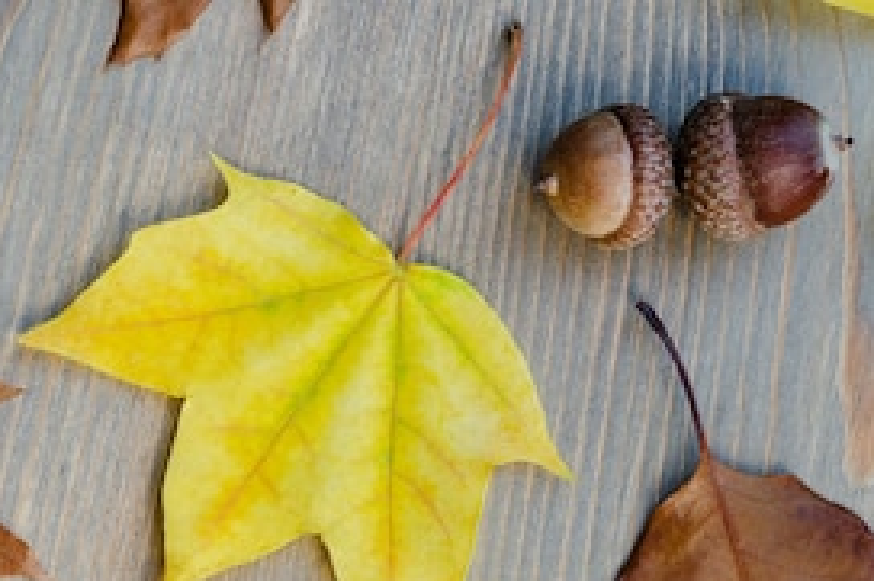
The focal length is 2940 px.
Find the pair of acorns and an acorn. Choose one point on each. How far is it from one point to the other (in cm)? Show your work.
Pair of acorns: at (708, 171), depth ≈ 40.6 cm
Acorn: at (753, 162), depth ≈ 40.5 cm
Gap in the image plane ≈ 0.6 cm
Depth gap = 40.6 - 40.5 = 0.1 cm
Distance = √(gap in the image plane² + depth gap²) = √(0.6² + 0.1²) = 0.6 cm
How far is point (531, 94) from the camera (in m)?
0.41
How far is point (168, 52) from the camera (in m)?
0.41
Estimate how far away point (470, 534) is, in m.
0.40
